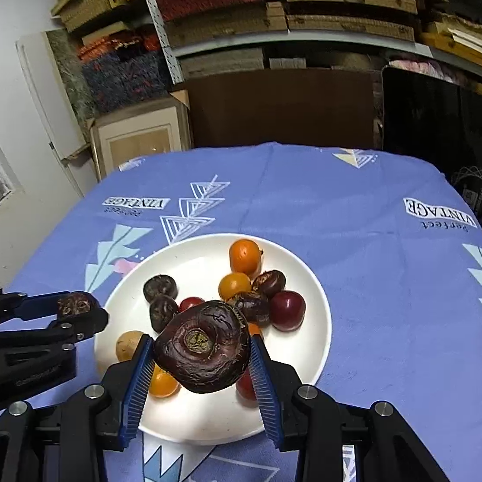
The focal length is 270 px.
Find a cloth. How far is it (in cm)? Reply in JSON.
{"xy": [400, 257], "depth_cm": 28.6}
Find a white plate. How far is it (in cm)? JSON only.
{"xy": [218, 417], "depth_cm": 22.3}
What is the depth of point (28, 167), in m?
1.097
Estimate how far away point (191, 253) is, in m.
0.356
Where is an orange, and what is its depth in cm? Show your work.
Pixel: (244, 253)
Edges: (242, 272), (248, 239)
Size in pixels = sqrt((248 - 242)^2 + (272 - 239)^2) = 34 px
True size: about 3.9 cm
Depth = focal length * true size / size in pixels = 270 * 3.9 / 34 = 31.0 cm
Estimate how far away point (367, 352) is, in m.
0.229
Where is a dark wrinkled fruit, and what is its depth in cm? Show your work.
Pixel: (201, 347)
Edges: (178, 381), (238, 310)
Size in pixels = sqrt((238 - 178)^2 + (381 - 310)^2) = 93 px
True size: about 4.1 cm
Depth = focal length * true size / size in pixels = 270 * 4.1 / 93 = 11.9 cm
